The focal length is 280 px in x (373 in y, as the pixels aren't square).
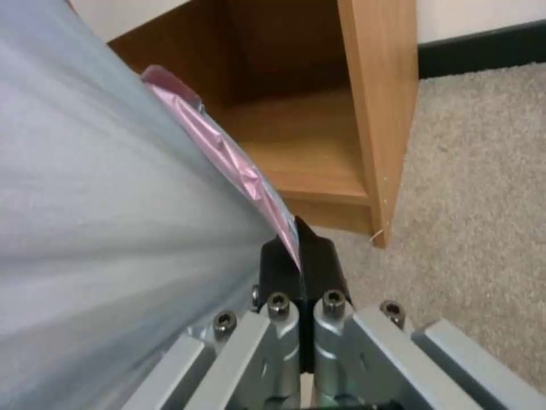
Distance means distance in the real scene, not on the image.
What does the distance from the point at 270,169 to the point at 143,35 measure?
11.41 inches

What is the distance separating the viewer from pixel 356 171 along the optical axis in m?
0.38

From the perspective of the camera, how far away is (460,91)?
489mm

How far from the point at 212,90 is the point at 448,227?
0.51 metres

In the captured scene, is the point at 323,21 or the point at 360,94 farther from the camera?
the point at 323,21

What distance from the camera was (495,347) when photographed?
271 mm

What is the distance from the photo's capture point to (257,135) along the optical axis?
0.53m

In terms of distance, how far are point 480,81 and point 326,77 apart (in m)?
0.27

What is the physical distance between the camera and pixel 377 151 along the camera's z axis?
13.23 inches

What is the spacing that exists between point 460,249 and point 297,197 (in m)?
0.21

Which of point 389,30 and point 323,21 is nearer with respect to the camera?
point 389,30

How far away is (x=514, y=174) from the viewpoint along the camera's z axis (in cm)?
36.3

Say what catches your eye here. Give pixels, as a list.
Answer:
- pink rim band (227, 153)

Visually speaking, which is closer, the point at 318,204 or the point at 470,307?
the point at 470,307

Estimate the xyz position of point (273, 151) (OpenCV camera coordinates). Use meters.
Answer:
(-0.002, -0.072, 0.485)

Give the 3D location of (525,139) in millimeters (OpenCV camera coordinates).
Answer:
(353, -71, 387)

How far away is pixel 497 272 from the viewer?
30.5 cm

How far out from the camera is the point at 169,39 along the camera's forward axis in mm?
527
